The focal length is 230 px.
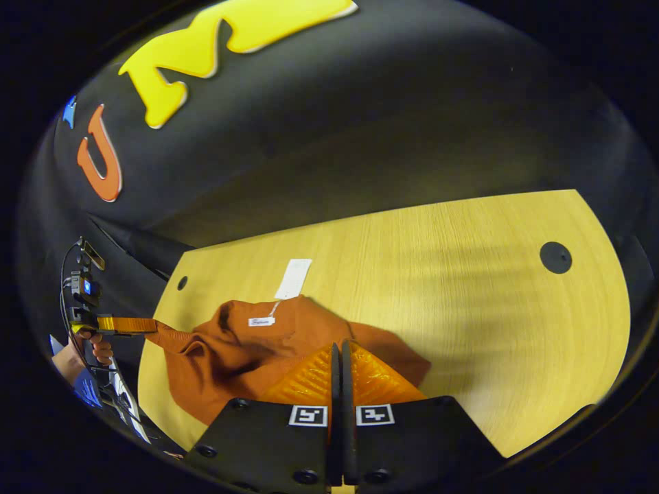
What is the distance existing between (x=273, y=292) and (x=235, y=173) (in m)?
0.243

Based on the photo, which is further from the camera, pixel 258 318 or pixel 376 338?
pixel 258 318

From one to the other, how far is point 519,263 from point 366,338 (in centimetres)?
23.9

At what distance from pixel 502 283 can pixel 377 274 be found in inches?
7.18

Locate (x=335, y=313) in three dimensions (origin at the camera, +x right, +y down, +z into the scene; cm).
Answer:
(0.8, 10.8, 30.5)

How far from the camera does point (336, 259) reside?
1.218ft

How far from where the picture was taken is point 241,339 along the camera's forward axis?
0.327 m

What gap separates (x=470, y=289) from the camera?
0.772ft

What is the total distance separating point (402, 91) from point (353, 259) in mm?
281

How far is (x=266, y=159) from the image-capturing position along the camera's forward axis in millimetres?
267

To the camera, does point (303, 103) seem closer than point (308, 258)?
Yes

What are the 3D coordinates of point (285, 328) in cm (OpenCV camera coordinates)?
(-6.9, 14.2, 31.2)

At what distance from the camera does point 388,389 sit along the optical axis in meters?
0.081

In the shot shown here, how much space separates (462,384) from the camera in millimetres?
168

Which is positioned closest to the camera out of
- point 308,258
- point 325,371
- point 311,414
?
point 311,414

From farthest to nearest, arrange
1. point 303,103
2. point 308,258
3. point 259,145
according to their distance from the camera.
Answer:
point 308,258, point 259,145, point 303,103

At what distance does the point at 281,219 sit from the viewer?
42.8cm

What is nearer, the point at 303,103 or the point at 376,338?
the point at 303,103

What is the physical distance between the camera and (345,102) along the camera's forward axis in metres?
0.181

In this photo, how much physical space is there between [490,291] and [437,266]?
0.285 ft

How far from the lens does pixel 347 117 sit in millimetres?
202

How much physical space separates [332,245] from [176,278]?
22.23 inches

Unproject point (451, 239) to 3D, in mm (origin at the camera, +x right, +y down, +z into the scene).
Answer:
(181, -13, 293)
